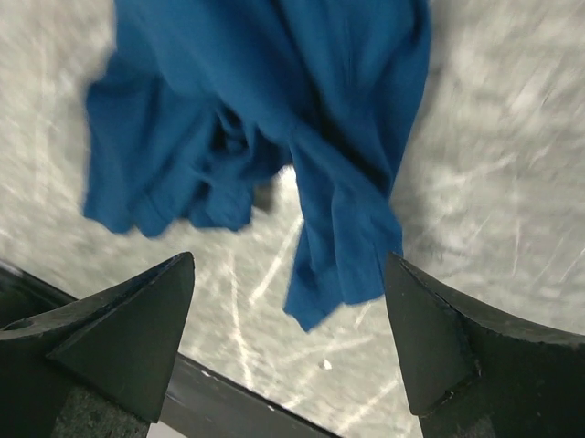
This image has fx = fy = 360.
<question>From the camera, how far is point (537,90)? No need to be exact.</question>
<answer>~18 cm</answer>
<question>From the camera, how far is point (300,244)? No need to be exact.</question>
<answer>~25 cm</answer>
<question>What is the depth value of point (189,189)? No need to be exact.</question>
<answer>~27 cm</answer>
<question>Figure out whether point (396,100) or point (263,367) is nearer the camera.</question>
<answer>Point (396,100)</answer>
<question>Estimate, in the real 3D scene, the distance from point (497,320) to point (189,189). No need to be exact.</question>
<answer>~23 cm</answer>
